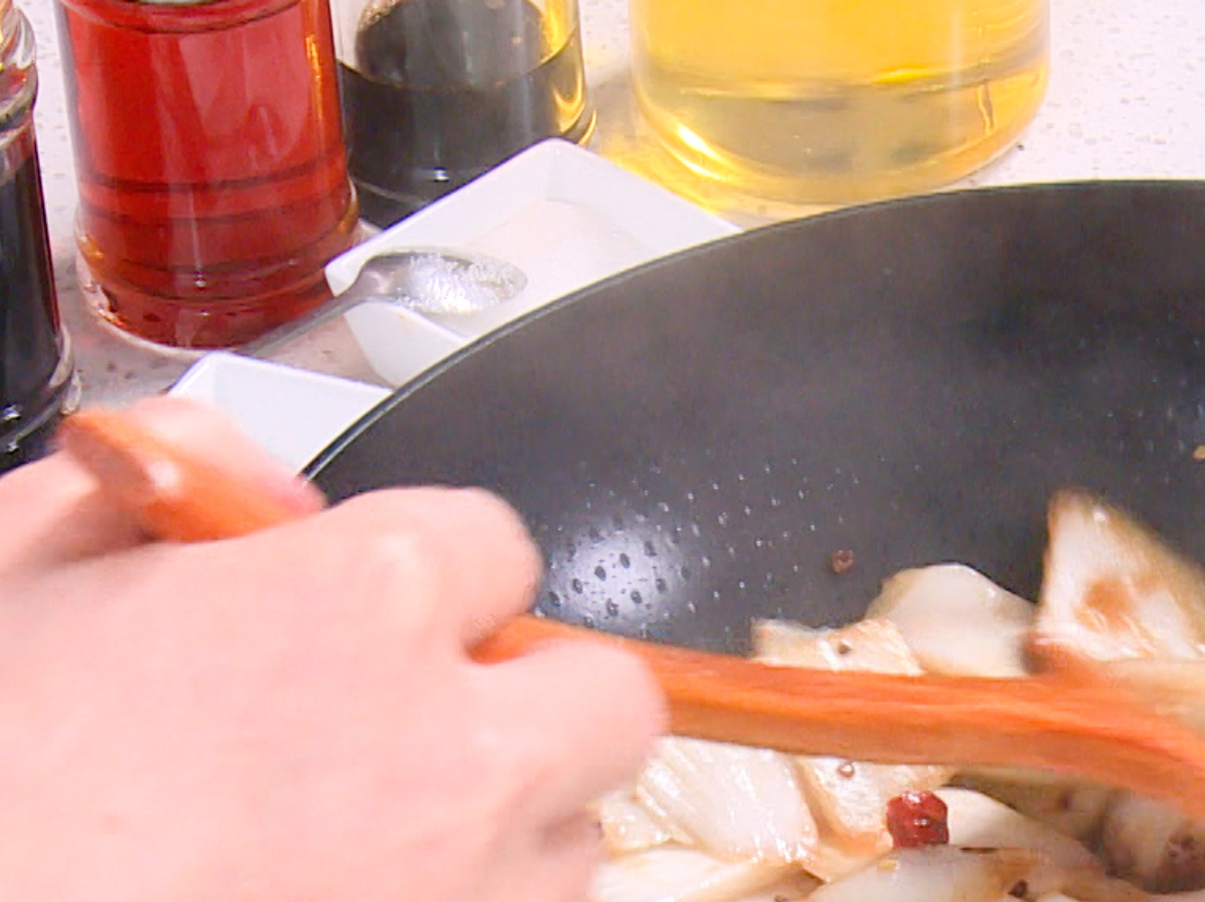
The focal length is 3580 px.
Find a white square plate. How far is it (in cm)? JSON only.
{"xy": [532, 234], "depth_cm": 75.1}
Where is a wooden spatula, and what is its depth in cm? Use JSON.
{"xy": [890, 709], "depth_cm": 56.6}
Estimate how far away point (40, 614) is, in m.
0.470
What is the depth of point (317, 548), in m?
0.469
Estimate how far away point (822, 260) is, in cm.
67.7
